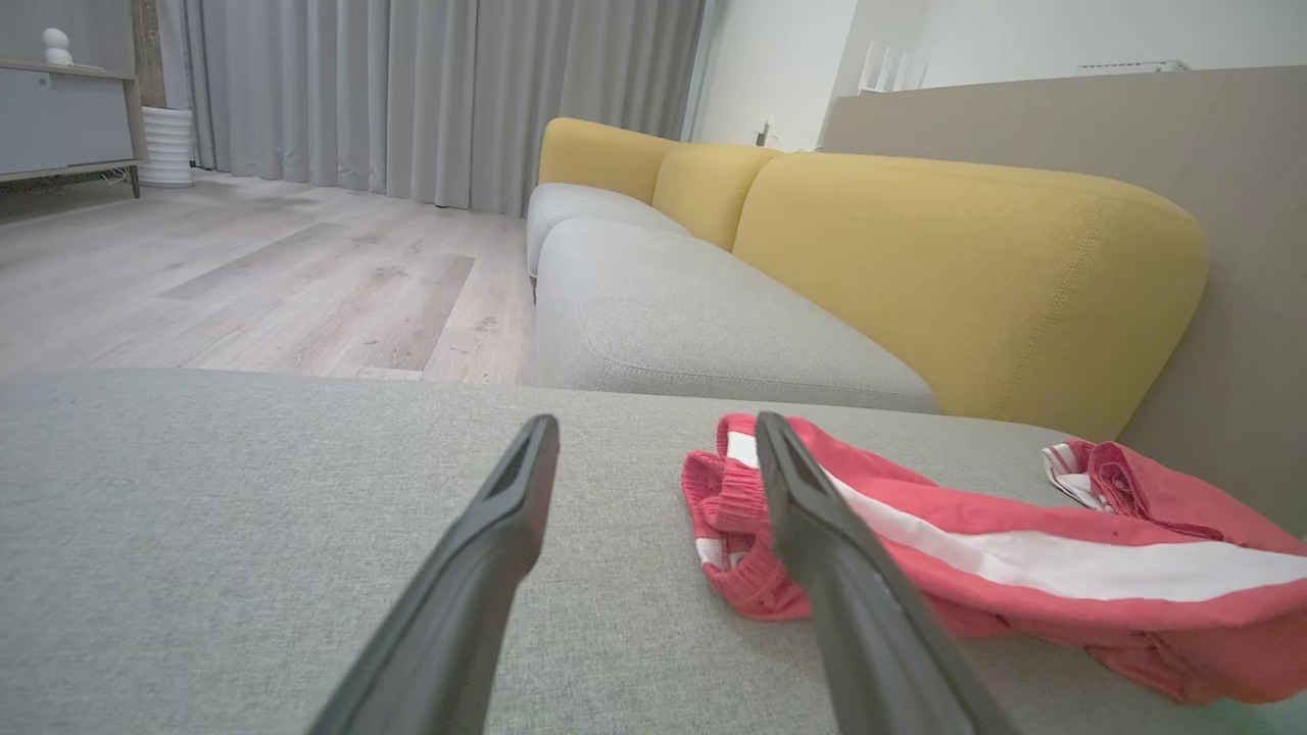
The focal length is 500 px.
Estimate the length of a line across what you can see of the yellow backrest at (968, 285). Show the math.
True size ≈ 110.1 cm
Edges: (735, 242), (1185, 325)
Apparent size = √((1185 - 735)² + (325 - 242)²) = 458 px
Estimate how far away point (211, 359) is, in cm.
102.8
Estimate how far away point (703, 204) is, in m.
1.92
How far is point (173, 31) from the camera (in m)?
2.49
